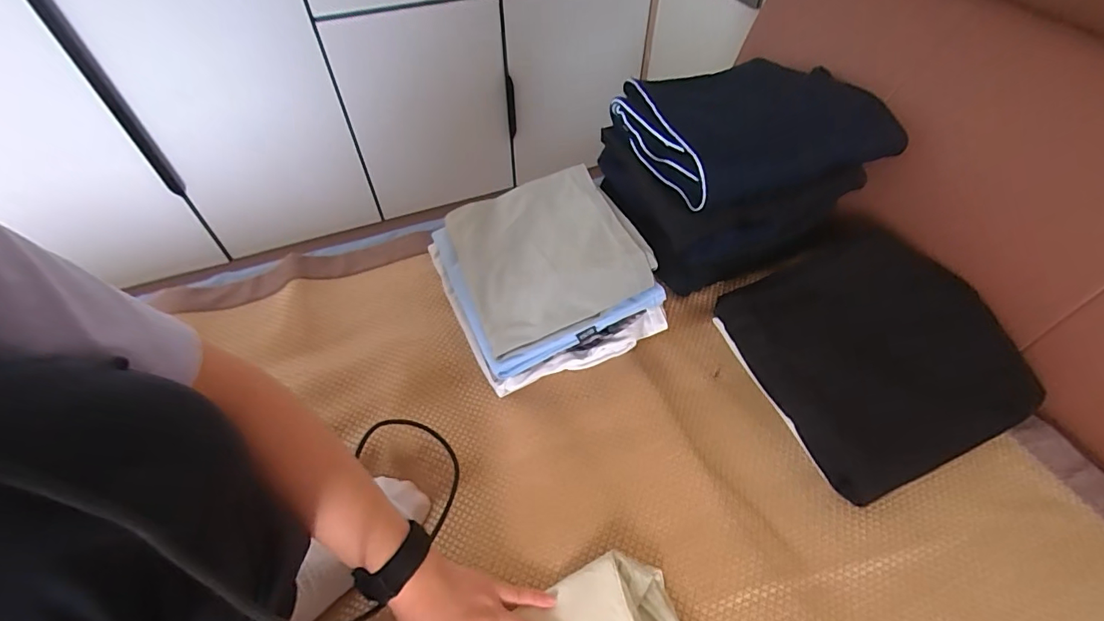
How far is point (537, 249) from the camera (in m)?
0.613
